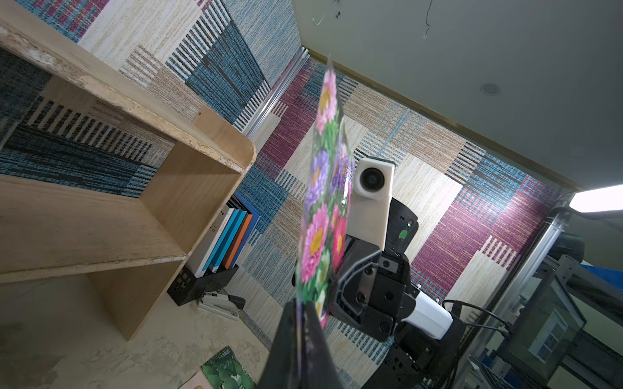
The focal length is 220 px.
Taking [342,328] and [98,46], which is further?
[342,328]

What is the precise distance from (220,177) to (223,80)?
38.4 centimetres

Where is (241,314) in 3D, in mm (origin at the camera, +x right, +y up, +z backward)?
(-217, -427, -789)

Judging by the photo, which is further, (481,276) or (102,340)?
(481,276)

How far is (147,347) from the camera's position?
47.8cm

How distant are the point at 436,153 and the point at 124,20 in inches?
35.08

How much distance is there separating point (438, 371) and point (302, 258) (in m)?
0.519

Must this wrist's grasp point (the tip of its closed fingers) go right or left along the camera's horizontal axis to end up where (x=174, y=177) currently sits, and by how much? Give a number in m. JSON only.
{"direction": "left", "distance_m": 0.299}

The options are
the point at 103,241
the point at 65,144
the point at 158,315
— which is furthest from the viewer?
the point at 158,315

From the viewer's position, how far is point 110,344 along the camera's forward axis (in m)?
0.438

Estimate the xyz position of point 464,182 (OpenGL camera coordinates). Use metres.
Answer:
(0.533, 0.019, -0.710)

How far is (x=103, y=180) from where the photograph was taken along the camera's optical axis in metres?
0.580

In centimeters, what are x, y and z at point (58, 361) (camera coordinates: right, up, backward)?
(-41.0, -27.4, -36.7)

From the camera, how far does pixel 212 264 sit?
718 mm

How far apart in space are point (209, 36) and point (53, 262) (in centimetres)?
57.4

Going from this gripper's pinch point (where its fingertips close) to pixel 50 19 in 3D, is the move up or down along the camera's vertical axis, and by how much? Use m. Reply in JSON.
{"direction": "up", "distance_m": 0.316}

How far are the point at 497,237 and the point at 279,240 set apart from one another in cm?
70.8

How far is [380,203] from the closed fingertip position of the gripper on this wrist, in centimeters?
13.8

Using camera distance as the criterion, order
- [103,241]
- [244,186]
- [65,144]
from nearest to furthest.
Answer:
[103,241]
[65,144]
[244,186]

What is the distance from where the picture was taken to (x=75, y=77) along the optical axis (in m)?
0.184

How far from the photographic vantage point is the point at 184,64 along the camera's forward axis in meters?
0.575

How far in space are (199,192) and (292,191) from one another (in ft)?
1.361

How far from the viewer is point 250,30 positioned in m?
0.680

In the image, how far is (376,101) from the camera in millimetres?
817

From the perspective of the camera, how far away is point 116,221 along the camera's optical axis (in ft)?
1.320

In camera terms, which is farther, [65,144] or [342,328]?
[342,328]

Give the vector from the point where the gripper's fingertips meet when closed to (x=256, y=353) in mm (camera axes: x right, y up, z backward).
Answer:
(-136, -420, -568)
